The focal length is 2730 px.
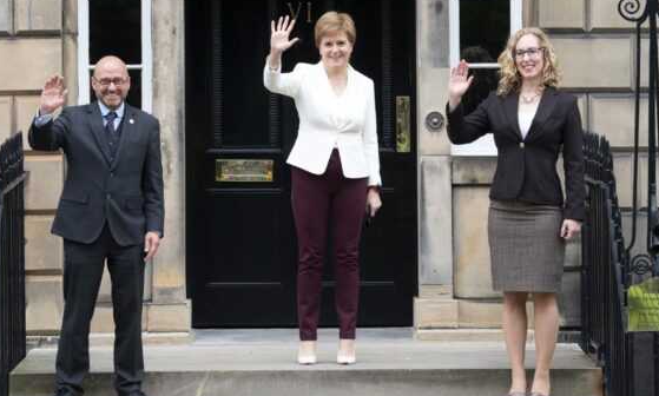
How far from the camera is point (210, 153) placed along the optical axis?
60.8 ft

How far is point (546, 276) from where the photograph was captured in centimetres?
1426

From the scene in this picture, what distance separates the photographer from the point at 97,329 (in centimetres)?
1765

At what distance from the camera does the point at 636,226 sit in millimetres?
16967

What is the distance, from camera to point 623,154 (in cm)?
1783

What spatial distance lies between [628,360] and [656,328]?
1.10 feet

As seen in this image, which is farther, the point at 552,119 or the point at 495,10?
the point at 495,10

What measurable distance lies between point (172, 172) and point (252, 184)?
1.00m

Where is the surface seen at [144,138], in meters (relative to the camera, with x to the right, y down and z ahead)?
(-0.98, -0.31, 14.45)

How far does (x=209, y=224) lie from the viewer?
18587 mm

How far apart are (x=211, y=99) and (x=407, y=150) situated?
4.49ft

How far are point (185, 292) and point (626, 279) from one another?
4356mm

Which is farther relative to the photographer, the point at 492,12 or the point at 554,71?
the point at 492,12

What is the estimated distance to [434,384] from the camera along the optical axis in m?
15.2

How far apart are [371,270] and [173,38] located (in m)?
2.23

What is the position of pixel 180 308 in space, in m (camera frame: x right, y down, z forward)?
(-0.96, 0.71, 17.68)

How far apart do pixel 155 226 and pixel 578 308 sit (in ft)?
13.5

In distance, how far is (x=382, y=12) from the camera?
60.9 feet

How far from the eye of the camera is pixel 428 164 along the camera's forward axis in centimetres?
1784

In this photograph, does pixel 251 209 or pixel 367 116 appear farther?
pixel 251 209

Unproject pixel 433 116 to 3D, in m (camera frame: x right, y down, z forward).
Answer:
(0.68, -0.54, 17.88)
